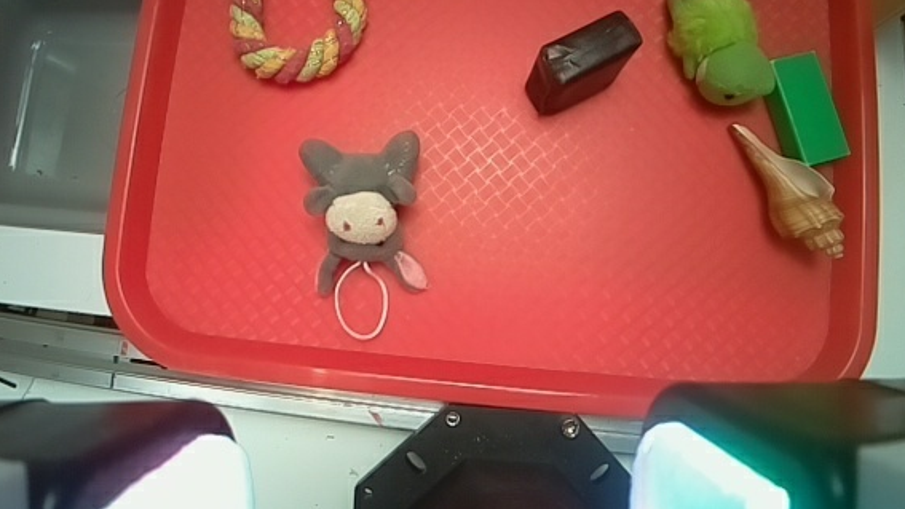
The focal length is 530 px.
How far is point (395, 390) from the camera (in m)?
0.269
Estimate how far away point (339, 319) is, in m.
0.285
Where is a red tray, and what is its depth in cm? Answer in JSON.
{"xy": [466, 363], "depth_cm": 28.1}
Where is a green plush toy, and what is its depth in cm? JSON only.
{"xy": [717, 40], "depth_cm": 26.3}
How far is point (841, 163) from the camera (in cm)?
27.7
